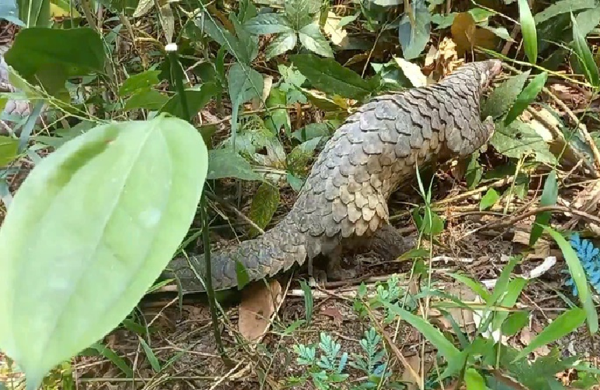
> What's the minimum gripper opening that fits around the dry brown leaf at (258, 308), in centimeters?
approximately 6.4 centimeters
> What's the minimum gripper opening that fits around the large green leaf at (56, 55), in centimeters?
approximately 10.8 centimeters
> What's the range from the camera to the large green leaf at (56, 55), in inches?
approximately 53.1 inches
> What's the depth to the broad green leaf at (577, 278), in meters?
approximately 1.275 meters
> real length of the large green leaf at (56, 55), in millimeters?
approximately 162 millimeters
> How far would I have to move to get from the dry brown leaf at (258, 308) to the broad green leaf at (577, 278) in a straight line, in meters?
approximately 0.630 meters
